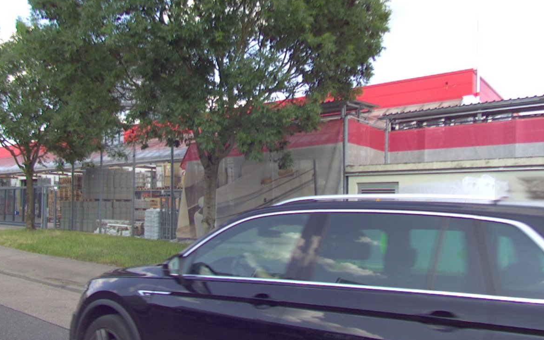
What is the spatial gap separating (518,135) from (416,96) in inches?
556

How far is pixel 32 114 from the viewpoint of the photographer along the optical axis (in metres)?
17.6

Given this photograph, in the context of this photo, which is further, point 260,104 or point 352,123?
point 352,123

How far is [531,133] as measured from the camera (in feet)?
46.9

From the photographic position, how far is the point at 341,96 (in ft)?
41.5

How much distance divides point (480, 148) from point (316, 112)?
294 inches

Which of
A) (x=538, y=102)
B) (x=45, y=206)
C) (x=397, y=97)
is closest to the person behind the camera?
(x=538, y=102)

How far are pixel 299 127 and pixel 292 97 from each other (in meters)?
1.37

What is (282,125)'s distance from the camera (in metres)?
9.94

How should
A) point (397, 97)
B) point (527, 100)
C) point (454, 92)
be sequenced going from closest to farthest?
point (527, 100) → point (454, 92) → point (397, 97)

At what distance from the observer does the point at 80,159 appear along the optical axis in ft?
62.6

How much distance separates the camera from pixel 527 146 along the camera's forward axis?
1431 centimetres

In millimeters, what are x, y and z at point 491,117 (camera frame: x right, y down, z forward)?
(6525, -1498, 14989)

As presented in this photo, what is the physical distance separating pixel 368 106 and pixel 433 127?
2135 millimetres

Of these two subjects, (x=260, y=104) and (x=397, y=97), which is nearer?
(x=260, y=104)

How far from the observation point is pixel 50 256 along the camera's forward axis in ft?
43.6

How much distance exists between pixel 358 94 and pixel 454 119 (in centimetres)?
391

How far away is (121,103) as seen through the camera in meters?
13.2

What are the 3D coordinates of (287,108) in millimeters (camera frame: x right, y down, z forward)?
(306, -1214, 9612)

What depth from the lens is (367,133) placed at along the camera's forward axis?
1528cm

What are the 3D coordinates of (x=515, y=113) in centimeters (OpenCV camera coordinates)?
(702, -157, 1466)

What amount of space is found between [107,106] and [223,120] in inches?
140

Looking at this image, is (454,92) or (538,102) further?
(454,92)
